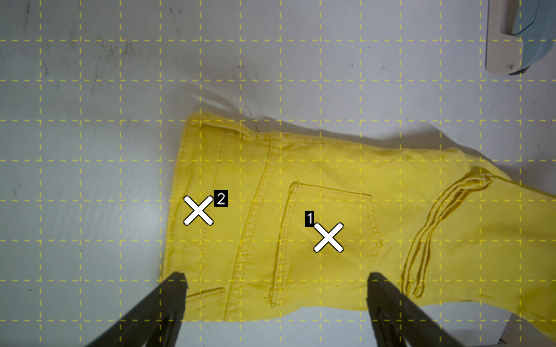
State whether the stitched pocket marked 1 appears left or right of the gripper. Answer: Right
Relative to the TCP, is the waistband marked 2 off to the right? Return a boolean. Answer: False
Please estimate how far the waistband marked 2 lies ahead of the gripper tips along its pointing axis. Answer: 0.074m
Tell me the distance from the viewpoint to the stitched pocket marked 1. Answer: 0.215m
